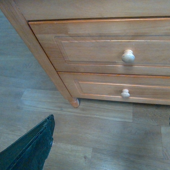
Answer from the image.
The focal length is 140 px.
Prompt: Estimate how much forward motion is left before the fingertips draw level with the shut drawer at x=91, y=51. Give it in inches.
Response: 8.5 inches.

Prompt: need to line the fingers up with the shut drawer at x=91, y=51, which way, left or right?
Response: Left.

